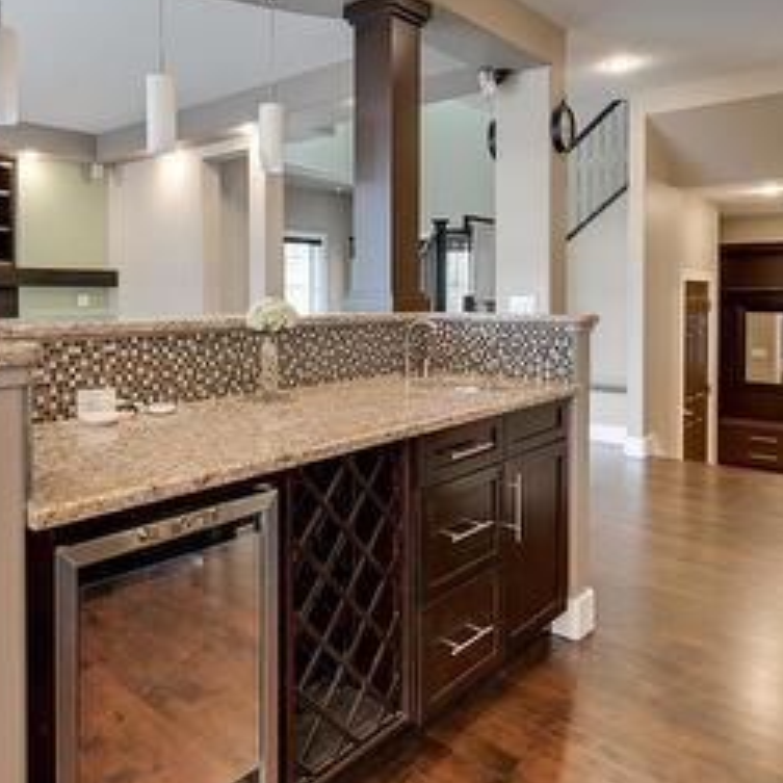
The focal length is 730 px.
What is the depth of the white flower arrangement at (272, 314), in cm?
220.7
